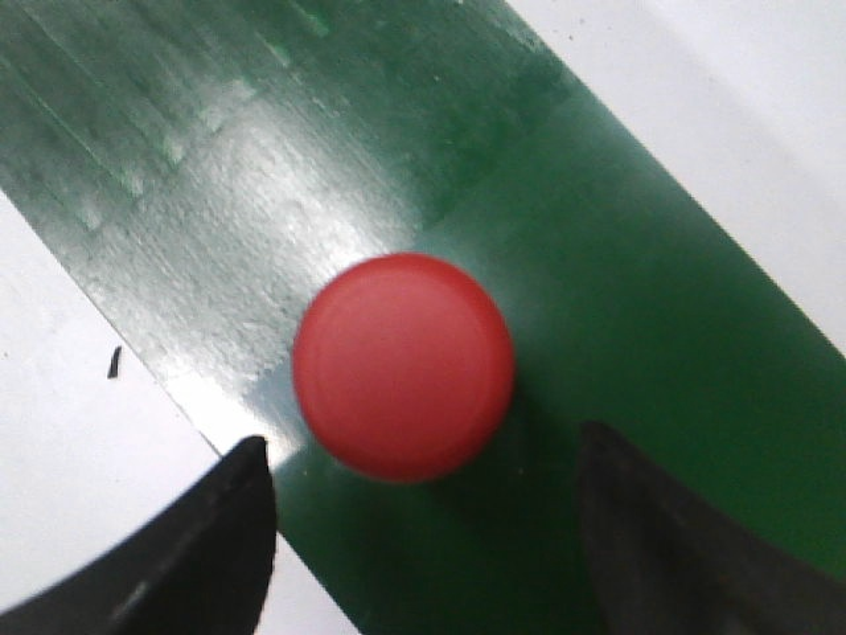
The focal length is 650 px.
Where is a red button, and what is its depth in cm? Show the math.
Pixel: (403, 353)
Edge pixels: (353, 267), (454, 469)
Apparent span = √((454 − 353)² + (469 − 267)²) = 226 px
Physical span ≈ 4.3 cm
Distance = focal length × physical span ÷ apparent span = 650 × 4.3 ÷ 226 = 12.4 cm
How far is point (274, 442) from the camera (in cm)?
18.1
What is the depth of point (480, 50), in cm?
19.2
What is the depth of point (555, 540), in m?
0.177
